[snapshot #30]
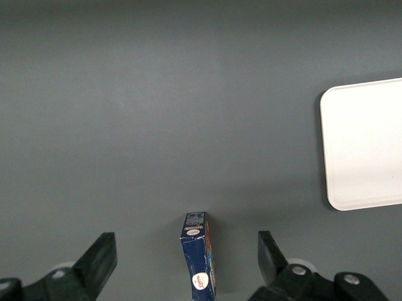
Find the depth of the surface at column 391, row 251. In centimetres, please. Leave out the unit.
49.9
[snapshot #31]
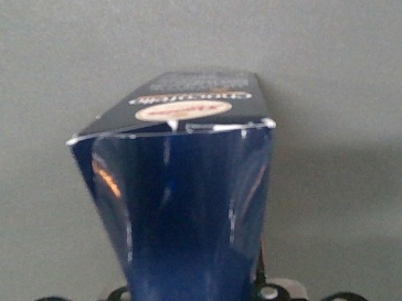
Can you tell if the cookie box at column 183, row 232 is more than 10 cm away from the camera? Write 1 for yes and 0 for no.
0
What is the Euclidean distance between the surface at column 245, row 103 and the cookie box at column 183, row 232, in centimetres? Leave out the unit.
4.6
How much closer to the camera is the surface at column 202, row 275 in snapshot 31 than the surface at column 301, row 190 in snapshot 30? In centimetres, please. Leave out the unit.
39.1
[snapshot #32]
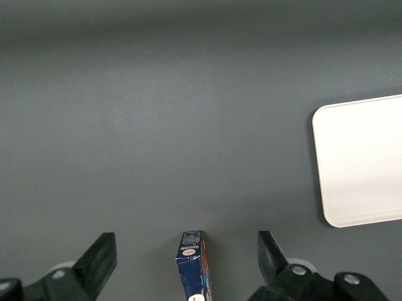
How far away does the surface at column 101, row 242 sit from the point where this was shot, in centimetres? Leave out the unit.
13.5
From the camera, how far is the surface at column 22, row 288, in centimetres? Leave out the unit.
10.1
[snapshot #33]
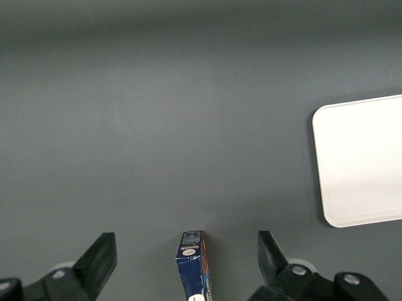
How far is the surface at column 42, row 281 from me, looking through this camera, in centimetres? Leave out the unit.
10.2
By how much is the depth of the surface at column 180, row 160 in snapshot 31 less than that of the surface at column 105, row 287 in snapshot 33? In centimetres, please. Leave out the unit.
38.3
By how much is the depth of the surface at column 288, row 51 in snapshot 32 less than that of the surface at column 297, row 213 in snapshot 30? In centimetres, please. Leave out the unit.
28.3
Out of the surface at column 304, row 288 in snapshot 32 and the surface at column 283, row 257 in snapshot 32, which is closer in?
surface at column 304, row 288 in snapshot 32
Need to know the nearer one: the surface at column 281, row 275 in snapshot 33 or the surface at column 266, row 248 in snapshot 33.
surface at column 281, row 275 in snapshot 33
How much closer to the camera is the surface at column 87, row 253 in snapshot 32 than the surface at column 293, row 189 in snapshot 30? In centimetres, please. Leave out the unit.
35.5
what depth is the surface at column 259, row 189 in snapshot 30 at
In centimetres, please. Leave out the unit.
47.7
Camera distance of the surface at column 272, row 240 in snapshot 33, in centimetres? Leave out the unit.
13.2
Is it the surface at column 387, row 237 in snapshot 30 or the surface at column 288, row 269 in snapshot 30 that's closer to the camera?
surface at column 288, row 269 in snapshot 30
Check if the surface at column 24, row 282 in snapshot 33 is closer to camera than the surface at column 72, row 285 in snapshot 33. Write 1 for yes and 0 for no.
0
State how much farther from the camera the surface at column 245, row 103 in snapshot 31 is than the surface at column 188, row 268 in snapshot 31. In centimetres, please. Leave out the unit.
3.0
